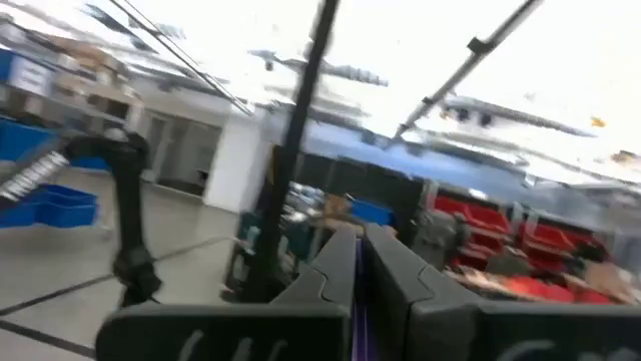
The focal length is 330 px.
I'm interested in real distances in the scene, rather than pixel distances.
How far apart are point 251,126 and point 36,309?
172.73 inches

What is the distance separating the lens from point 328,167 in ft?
15.715

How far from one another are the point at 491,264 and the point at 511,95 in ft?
6.349

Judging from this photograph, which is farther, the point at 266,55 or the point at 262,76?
the point at 262,76

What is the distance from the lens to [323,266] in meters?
0.074

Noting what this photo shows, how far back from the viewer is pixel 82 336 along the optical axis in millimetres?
1908

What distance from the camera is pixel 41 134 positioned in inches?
102.40

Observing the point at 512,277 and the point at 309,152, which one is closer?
the point at 512,277

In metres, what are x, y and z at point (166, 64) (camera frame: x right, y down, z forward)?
(-2.456, -1.862, 5.113)

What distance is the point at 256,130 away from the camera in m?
5.977

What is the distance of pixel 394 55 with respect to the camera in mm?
3557

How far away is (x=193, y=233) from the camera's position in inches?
184.82

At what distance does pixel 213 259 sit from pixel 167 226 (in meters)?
1.228

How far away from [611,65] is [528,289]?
2160 millimetres

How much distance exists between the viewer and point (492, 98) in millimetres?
3890

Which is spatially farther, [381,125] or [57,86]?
[381,125]

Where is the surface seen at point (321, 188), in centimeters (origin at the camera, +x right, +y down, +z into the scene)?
(-0.6, 8.7, 471.4)
